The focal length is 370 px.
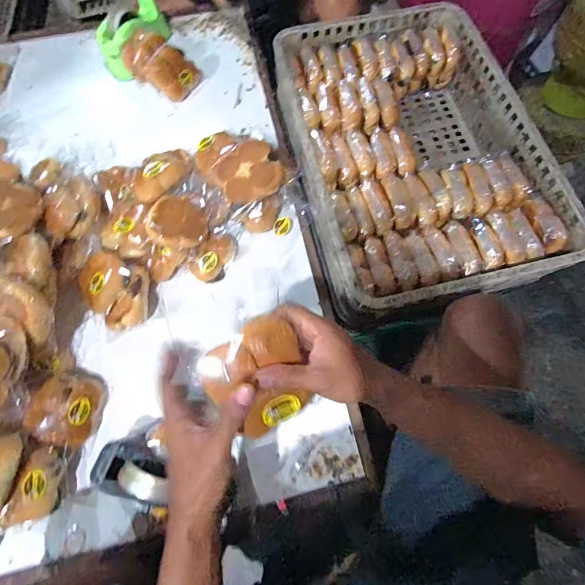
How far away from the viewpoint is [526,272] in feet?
1.877

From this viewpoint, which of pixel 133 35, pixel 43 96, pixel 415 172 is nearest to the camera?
pixel 415 172

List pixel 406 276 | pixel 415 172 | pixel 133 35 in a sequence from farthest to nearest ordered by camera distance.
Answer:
1. pixel 133 35
2. pixel 415 172
3. pixel 406 276

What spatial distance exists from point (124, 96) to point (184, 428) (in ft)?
2.851

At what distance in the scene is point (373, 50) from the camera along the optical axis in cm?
71.1

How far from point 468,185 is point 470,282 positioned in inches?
7.87

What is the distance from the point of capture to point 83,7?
1.009 m

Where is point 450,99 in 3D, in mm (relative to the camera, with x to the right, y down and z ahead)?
(356, -441, 791)

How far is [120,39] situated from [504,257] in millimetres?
918

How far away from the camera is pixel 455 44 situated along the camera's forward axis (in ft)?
2.342

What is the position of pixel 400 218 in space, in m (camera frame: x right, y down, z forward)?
(0.185, -0.131, 0.621)

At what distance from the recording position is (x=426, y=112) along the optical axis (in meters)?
0.779

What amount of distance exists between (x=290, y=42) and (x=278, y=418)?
722 mm

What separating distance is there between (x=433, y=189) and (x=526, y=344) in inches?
20.24

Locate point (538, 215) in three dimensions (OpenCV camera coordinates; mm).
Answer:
(421, -137, 623)

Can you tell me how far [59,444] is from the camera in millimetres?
625

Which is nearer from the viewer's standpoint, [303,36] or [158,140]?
[303,36]

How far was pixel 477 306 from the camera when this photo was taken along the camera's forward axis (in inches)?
20.14

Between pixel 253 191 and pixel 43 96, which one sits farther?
pixel 43 96

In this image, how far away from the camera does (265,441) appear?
0.684 meters

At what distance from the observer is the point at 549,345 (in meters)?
0.910

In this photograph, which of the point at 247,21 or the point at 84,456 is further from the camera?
the point at 247,21

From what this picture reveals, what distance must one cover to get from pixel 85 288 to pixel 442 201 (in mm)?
666
